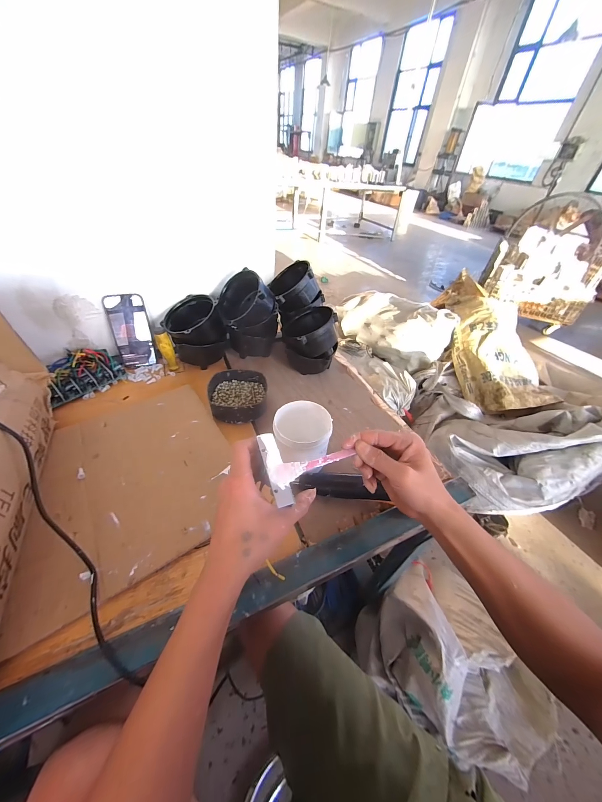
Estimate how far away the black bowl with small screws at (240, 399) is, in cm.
58.8
